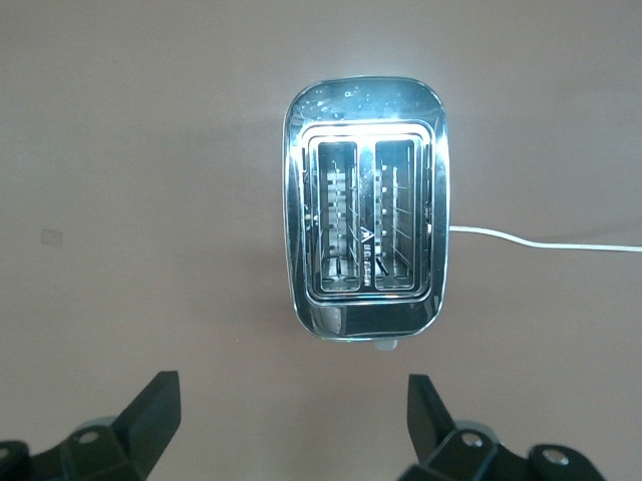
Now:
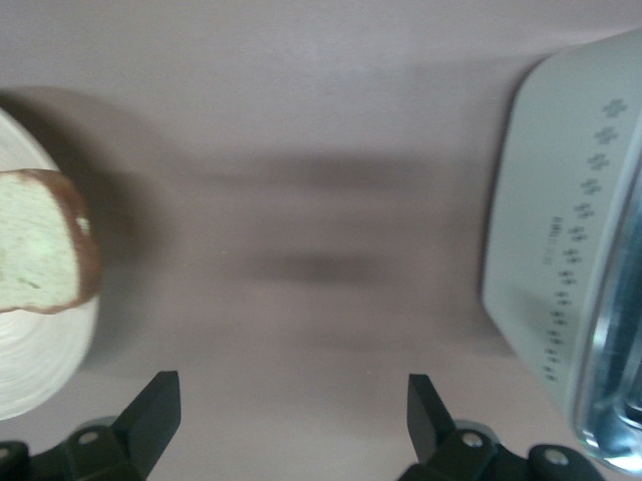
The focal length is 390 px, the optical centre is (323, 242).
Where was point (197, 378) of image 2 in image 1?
[110, 354]
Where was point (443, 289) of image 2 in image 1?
[279, 270]
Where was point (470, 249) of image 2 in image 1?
hidden
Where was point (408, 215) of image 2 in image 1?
[247, 219]
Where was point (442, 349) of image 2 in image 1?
[287, 316]
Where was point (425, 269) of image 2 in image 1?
[264, 256]
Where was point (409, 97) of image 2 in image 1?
[237, 143]
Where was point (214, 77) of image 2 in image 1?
[114, 138]
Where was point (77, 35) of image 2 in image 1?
[27, 116]
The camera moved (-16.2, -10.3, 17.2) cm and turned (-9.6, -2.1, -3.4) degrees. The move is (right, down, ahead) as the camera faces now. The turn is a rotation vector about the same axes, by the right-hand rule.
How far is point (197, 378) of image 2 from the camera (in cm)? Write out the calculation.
In image 1: (110, 354)
Lens distortion: small
With the camera's turn undone = (110, 354) rotated by (9.6, 2.1, 3.4) degrees = (130, 273)
Parallax in y = 273 - 378 = -105 px
Pixels from centre = 273 - 242 = 31 px
Depth = (focal length × move down - pixels from centre × move ahead) / parallax = (390 × (-10.3) - 31 × 17.2) / (-105) = (-4017 - 533.2) / (-105) = -4550.2 / (-105) = 43.3 cm
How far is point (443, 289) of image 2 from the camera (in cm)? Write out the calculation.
In image 1: (279, 270)
Lens distortion: small
With the camera's turn undone = (279, 270) rotated by (9.6, 2.1, 3.4) degrees = (294, 202)
Parallax in x = 294 - 443 = -149 px
Pixels from centre = 294 - 323 = -29 px
Depth = (focal length × move right - pixels from centre × move ahead) / parallax = (390 × (-16.2) - (-29) × 17.2) / (-149) = (-6318 - (-498.8)) / (-149) = -5819.2 / (-149) = 39.1 cm
